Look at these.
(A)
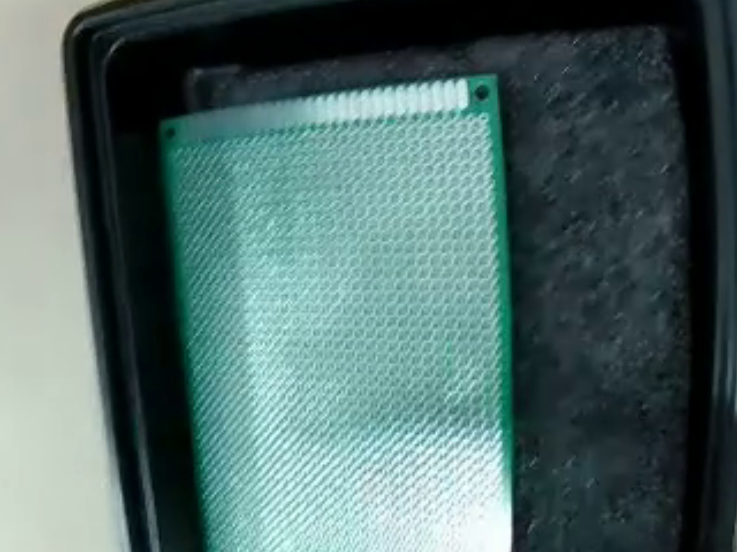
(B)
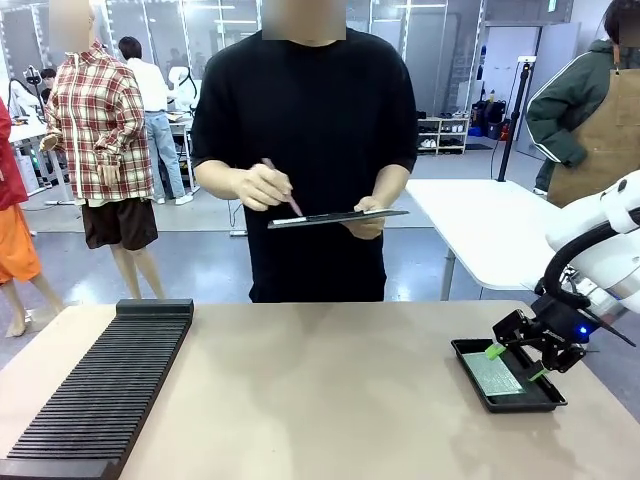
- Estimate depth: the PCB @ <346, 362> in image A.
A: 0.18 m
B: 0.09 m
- A
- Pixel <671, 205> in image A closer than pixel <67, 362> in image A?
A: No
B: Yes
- B
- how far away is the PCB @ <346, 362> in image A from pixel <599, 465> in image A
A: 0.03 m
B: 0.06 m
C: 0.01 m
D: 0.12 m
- B
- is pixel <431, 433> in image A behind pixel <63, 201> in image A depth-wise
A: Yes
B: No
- B
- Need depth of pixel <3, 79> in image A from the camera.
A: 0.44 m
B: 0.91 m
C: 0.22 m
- C
